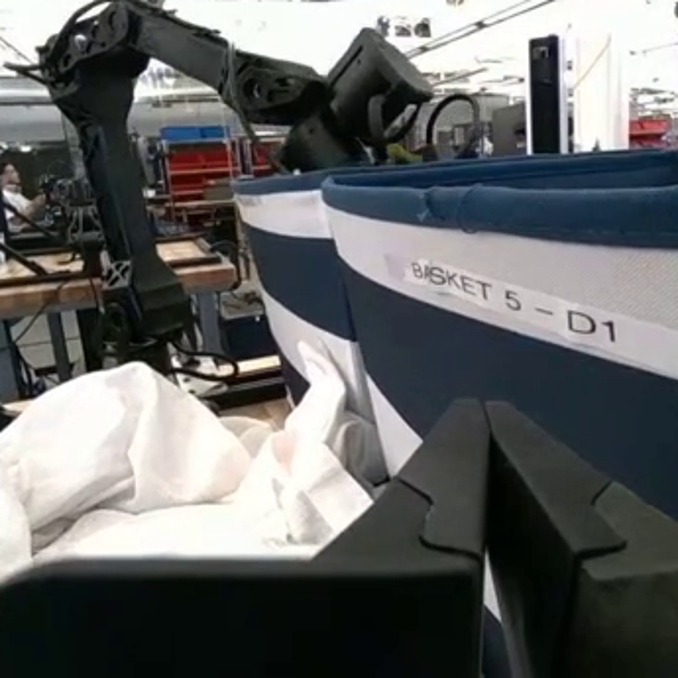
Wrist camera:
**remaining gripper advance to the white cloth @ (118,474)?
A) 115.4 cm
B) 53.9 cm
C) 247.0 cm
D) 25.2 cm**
D) 25.2 cm

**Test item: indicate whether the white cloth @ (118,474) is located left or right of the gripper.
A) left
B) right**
A) left

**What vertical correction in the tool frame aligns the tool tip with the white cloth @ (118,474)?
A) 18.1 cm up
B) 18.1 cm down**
B) 18.1 cm down

